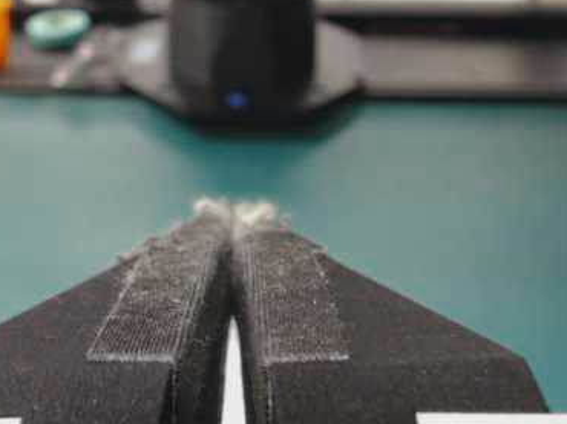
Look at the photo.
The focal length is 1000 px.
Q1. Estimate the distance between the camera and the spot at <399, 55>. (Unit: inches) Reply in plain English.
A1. It's 36.0in away.

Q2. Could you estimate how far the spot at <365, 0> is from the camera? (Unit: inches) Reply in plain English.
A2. That's 39.2in.

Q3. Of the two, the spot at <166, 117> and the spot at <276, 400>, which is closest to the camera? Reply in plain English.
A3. The spot at <276, 400> is the nearer one.

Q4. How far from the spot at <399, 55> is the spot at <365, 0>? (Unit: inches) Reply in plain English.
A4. I get 4.2in.

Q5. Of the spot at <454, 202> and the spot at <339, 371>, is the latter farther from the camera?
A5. no

